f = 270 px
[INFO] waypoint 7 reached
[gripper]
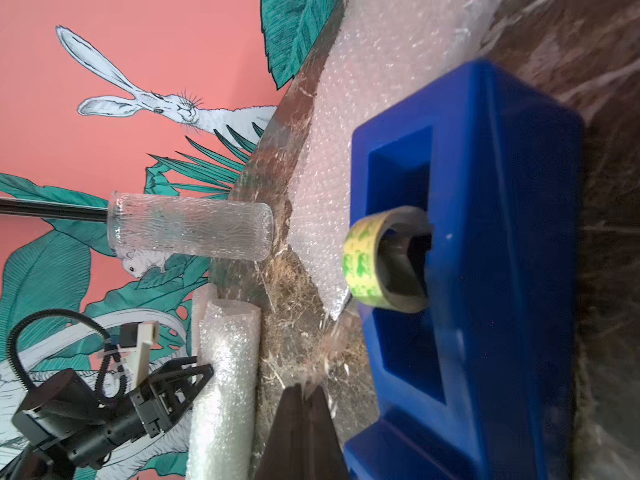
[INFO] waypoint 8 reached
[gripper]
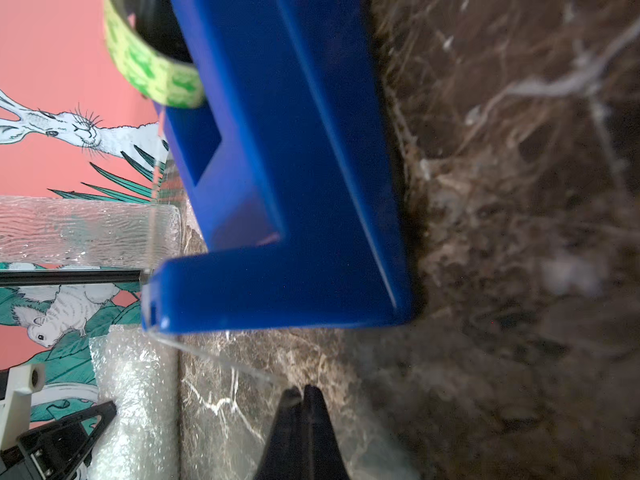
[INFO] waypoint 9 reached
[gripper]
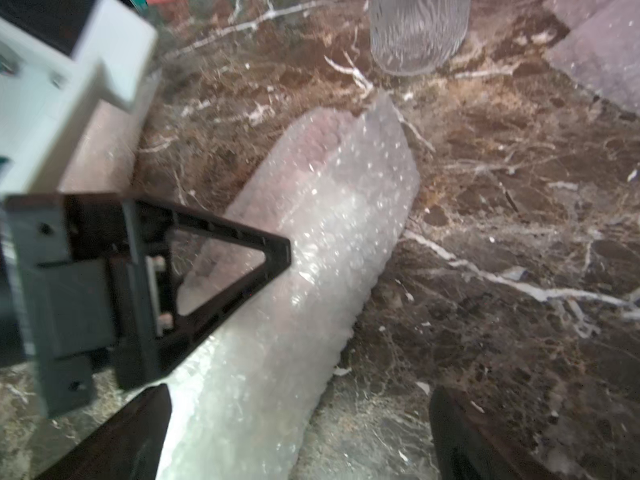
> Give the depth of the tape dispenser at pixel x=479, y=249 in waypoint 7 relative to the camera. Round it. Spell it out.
eight centimetres
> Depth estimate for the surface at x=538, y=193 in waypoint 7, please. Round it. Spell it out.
ten centimetres
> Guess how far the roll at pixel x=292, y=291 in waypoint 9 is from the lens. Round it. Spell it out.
fourteen centimetres
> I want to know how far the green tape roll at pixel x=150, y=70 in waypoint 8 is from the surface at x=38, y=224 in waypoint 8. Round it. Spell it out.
thirty-one centimetres
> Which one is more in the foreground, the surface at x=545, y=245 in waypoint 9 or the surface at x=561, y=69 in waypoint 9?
the surface at x=545, y=245 in waypoint 9
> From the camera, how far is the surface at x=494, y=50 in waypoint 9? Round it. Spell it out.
twenty-five centimetres
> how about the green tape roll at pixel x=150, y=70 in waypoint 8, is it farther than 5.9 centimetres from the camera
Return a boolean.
true
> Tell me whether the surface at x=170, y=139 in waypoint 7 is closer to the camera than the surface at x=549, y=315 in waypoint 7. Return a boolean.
false
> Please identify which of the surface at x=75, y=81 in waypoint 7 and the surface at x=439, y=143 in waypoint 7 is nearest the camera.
the surface at x=439, y=143 in waypoint 7
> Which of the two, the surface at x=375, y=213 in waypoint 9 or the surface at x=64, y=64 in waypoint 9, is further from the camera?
the surface at x=375, y=213 in waypoint 9
